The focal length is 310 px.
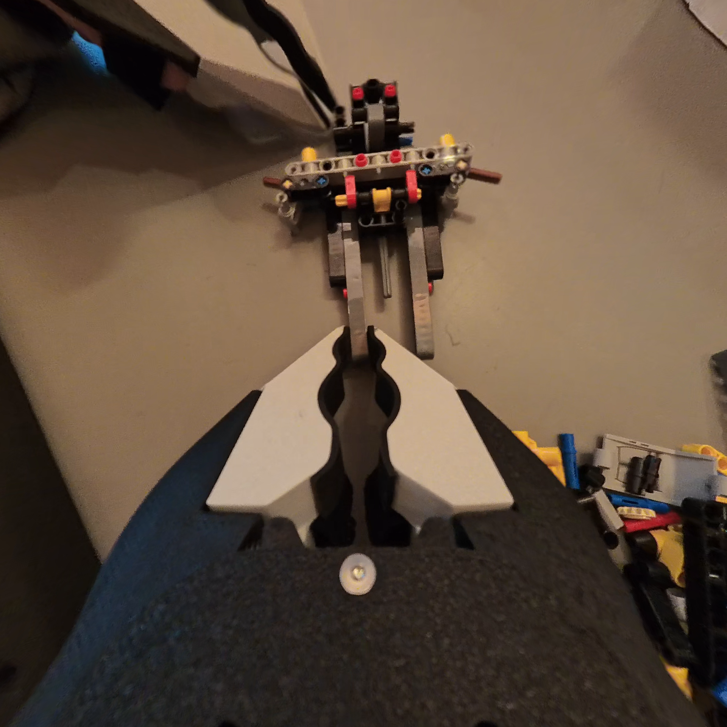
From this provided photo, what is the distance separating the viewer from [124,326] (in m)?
0.156

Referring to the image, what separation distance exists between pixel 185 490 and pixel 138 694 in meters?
0.033

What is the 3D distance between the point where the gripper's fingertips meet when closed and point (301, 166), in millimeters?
84

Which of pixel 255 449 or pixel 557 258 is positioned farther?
pixel 557 258

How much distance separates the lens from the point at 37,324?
0.156m

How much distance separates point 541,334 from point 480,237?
60mm

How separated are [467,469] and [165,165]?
0.716 feet

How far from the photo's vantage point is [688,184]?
16.8 centimetres

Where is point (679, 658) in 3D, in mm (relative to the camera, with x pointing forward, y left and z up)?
(110, -114, -106)

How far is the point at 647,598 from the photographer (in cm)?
12.1

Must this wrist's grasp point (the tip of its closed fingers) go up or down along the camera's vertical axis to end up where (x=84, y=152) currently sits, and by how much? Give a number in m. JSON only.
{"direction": "up", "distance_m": 0.105}

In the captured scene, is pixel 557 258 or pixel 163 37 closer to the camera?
pixel 163 37

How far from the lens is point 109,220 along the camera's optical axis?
0.167 metres

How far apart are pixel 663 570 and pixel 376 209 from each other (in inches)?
7.63

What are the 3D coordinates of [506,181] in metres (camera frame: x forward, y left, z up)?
(0.170, -0.080, 0.101)

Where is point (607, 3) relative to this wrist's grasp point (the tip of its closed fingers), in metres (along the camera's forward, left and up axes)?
(0.039, -0.153, 0.211)

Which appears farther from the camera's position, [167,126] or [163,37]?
[167,126]

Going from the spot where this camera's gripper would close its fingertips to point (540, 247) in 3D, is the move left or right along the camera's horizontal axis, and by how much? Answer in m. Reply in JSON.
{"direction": "right", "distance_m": 0.095}

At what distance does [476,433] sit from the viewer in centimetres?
8.0

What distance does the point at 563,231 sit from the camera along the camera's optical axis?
0.164 metres

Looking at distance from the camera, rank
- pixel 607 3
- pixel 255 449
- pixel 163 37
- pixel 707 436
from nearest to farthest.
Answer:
1. pixel 255 449
2. pixel 163 37
3. pixel 707 436
4. pixel 607 3

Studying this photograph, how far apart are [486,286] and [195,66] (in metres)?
0.162

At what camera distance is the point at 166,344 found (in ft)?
0.505

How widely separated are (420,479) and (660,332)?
0.543 feet

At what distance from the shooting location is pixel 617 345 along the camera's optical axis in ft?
0.499

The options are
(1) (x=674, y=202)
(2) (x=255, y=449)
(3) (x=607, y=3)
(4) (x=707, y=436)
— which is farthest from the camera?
(3) (x=607, y=3)

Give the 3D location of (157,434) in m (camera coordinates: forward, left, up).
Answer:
(0.146, 0.098, -0.034)
